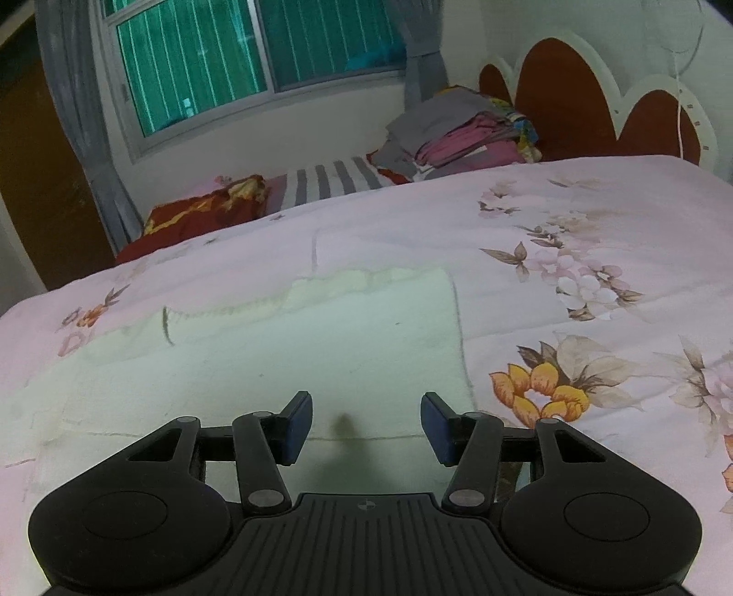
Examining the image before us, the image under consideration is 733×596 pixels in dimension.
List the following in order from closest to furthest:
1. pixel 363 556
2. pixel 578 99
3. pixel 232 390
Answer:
pixel 363 556, pixel 232 390, pixel 578 99

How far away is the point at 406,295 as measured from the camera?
0.285 m

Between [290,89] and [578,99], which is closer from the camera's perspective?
[578,99]

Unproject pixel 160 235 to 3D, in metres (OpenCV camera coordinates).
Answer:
(-0.763, -0.310, 1.084)

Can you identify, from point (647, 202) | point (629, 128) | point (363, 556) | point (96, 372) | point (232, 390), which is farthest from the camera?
point (629, 128)

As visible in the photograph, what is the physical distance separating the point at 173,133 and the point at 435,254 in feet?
6.072

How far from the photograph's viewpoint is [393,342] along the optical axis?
247mm

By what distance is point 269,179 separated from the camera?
1.675 m

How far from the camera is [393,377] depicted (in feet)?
0.732

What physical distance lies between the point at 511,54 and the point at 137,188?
2112 millimetres

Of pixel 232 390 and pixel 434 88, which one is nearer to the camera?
pixel 232 390

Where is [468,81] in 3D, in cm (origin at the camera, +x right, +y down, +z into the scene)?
(56.7, -130.2, 149.1)

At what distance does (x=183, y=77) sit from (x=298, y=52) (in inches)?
25.46

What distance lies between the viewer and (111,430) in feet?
0.723

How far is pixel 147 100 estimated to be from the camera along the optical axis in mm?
1326

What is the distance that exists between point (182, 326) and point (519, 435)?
32.0 centimetres

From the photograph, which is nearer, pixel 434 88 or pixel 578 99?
pixel 578 99

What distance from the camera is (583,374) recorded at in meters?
0.200

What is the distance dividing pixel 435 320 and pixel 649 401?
173 millimetres

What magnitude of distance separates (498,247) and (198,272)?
1.141 ft

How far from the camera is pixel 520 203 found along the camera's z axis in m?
0.390

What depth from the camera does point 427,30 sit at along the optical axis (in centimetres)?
128.1

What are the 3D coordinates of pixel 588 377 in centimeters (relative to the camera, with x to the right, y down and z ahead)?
(15.3, 4.0, 19.7)
